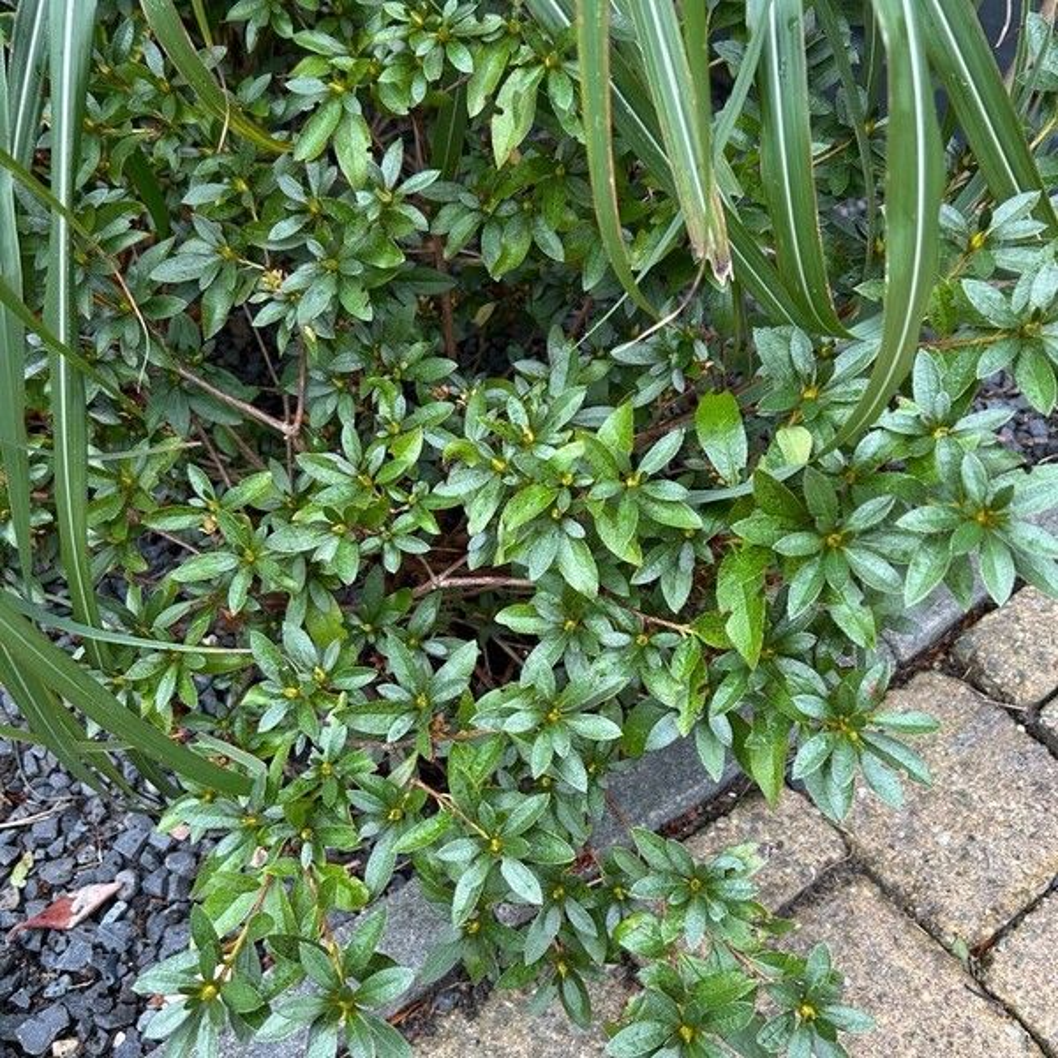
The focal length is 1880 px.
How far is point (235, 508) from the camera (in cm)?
122.1
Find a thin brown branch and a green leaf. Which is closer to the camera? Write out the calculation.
Thin brown branch: pixel (471, 584), depth: about 129.6 cm
Green leaf: pixel (514, 111), depth: about 113.9 cm
Compare the depths: 113.9 < 129.6
Answer: green leaf
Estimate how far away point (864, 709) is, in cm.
112.5
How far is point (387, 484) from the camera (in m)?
1.19
